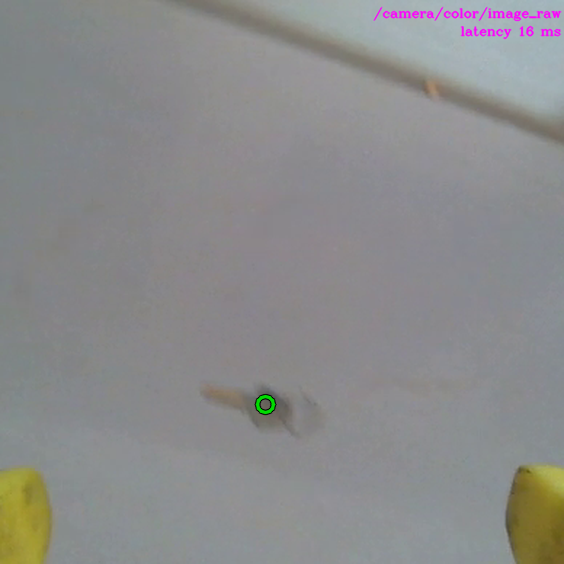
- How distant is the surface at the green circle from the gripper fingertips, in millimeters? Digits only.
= 246
